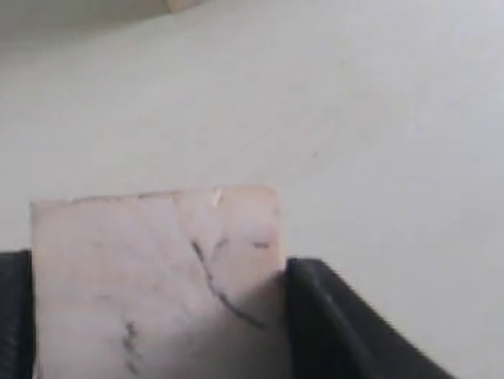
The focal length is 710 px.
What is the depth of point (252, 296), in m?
0.11
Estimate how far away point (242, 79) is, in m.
0.22
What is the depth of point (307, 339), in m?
0.10
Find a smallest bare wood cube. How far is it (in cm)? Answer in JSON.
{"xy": [163, 349], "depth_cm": 10.7}
